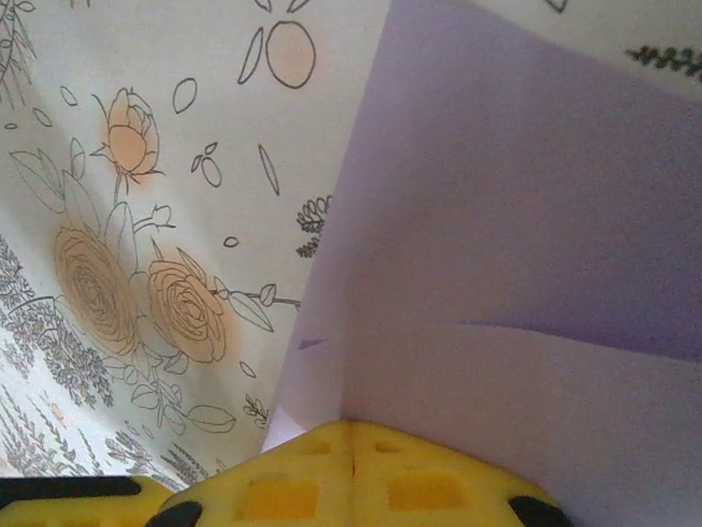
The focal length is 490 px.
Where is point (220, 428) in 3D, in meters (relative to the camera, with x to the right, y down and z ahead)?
(-0.033, 0.042, 0.122)

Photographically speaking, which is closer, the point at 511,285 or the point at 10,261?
the point at 511,285

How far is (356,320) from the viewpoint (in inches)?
3.19

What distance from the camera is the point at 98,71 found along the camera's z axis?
0.096 meters

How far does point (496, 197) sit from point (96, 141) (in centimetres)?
8.9

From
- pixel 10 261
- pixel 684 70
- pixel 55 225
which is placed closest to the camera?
pixel 684 70

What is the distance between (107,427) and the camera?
0.551ft

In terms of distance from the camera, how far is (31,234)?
14.5 cm

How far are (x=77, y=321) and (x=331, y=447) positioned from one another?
108mm

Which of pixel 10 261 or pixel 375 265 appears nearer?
pixel 375 265

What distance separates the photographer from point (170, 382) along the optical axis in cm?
12.8

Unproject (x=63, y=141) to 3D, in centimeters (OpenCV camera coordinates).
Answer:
(-6.9, -2.9, 11.4)

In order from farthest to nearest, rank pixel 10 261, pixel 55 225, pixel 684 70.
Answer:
1. pixel 10 261
2. pixel 55 225
3. pixel 684 70

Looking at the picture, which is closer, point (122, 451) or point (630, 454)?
point (630, 454)

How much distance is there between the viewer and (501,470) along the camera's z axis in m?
0.071

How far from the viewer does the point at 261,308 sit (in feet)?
0.311

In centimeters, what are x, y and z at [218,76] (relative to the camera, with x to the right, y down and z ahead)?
(-2.2, -3.1, 7.9)

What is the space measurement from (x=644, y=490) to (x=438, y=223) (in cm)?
4.3

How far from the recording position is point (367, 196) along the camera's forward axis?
0.233 ft

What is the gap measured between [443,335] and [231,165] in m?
0.046

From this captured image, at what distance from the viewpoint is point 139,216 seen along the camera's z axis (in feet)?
0.352
